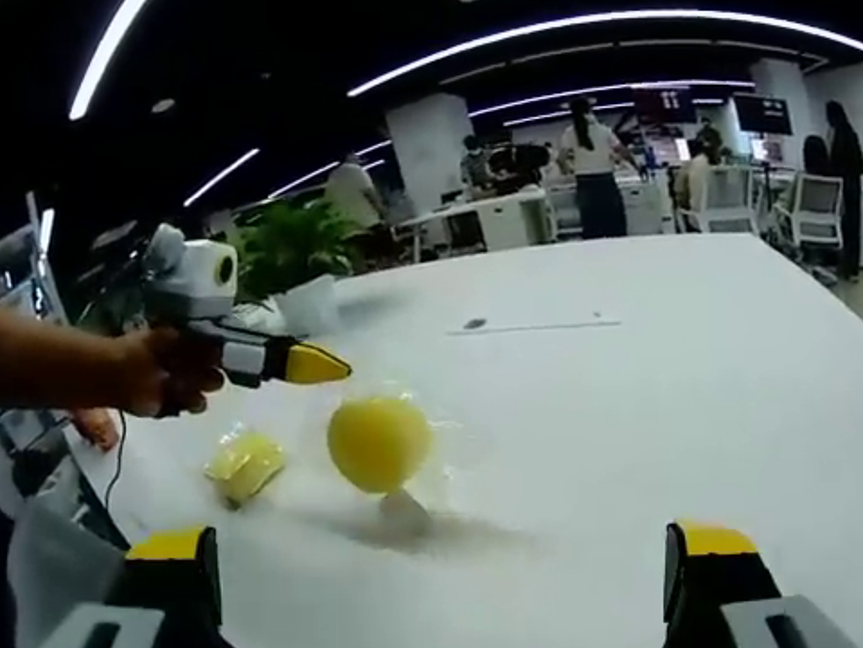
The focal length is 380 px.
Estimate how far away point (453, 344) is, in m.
0.611
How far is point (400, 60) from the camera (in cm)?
320.1
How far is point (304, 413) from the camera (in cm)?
53.7
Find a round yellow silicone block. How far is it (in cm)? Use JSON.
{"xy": [376, 434], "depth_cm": 27.4}
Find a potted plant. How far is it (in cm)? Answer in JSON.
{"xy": [292, 245], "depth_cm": 78.0}
